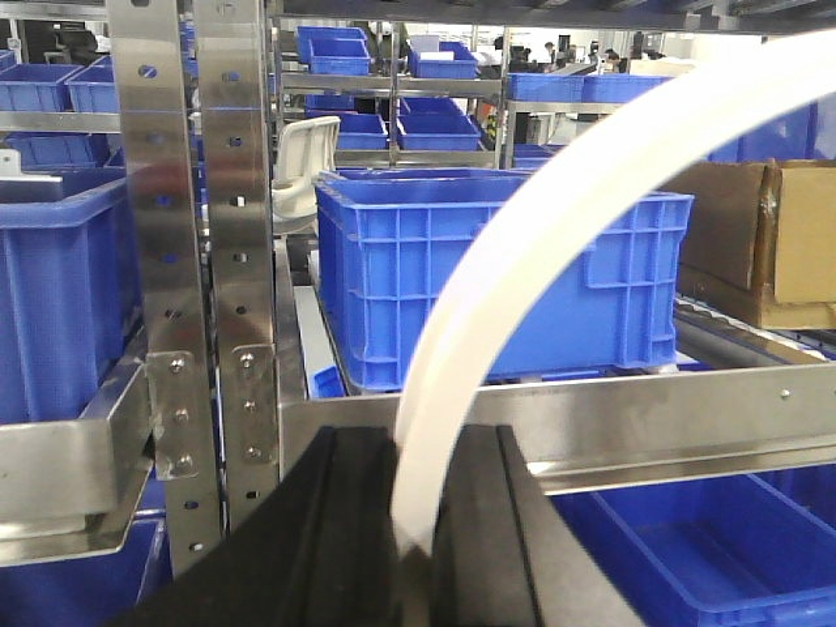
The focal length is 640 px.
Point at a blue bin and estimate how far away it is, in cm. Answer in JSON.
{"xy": [396, 235], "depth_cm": 53.7}
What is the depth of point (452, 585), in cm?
7.4
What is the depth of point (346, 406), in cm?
60.6
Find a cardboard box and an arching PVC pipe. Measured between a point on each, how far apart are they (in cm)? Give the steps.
Cardboard box: pixel (759, 248), depth: about 77.0 cm
Arching PVC pipe: pixel (662, 131), depth: about 7.9 cm
Difference across the image: about 38.8 cm
Depth difference = 77.0 - 7.9 = 69.1 cm
Total distance = sqrt(difference across the image^2 + depth difference^2) = sqrt(38.8^2 + 69.1^2) = 79.2 cm
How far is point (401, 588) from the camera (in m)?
0.08
